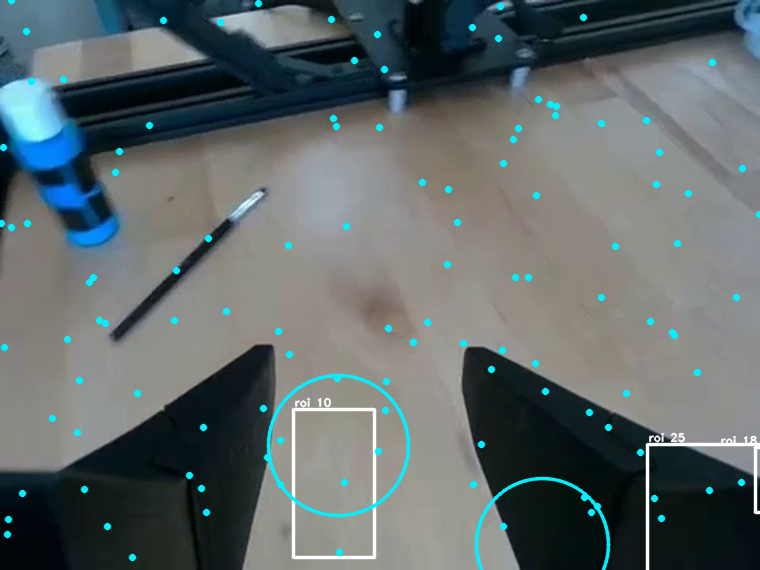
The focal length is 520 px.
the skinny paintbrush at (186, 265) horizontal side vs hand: left
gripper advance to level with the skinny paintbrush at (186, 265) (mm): 198
